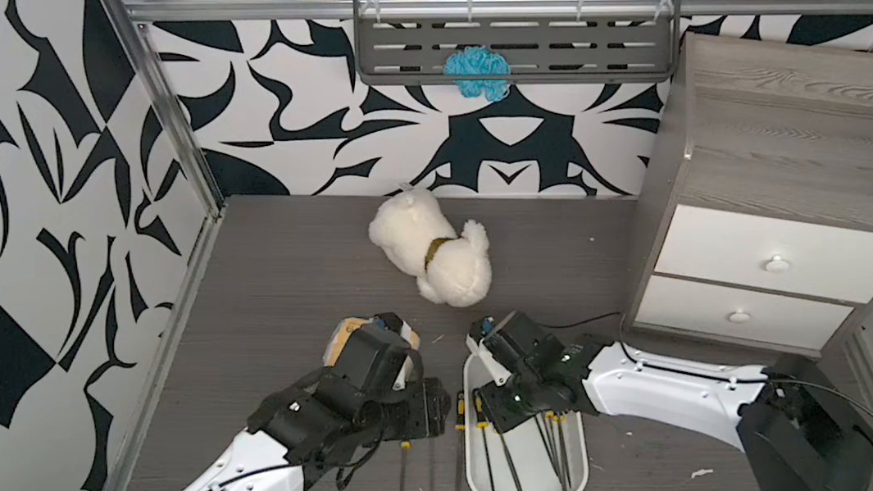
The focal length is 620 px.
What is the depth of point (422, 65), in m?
0.967
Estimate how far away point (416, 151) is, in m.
1.182
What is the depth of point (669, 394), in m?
0.574
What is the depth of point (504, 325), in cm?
71.1
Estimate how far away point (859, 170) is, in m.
0.831
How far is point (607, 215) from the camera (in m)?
1.244
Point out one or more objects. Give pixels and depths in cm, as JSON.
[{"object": "grey wooden drawer cabinet", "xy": [784, 183], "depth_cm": 81.1}, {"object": "white plush toy dog", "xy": [452, 268], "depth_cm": 101.7}, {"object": "teal crumpled cloth", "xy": [482, 61], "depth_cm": 92.0}]
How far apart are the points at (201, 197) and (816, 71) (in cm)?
108.7
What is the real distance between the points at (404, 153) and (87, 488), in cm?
73.2
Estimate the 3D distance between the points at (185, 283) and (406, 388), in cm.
65.9
